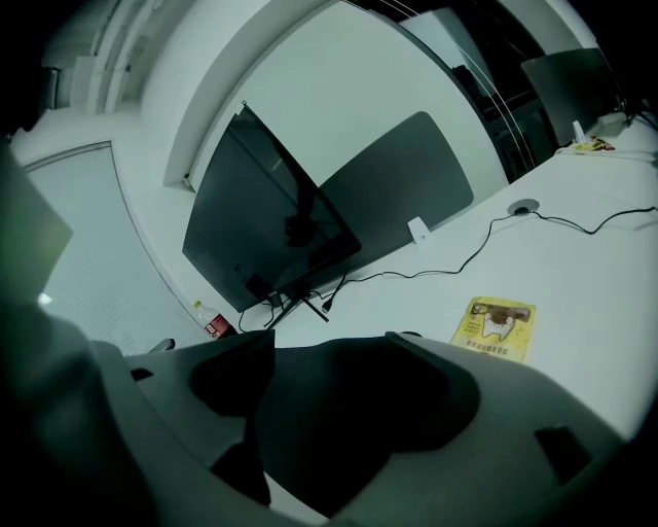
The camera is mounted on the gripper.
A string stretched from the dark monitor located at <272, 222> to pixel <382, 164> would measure 28 cm.
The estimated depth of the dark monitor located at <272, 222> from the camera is 32 cm.
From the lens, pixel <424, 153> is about 27 cm away.
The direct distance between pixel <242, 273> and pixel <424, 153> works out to 58 cm.
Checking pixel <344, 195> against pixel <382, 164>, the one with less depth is pixel <382, 164>.
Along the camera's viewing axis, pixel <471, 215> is 28 cm out.
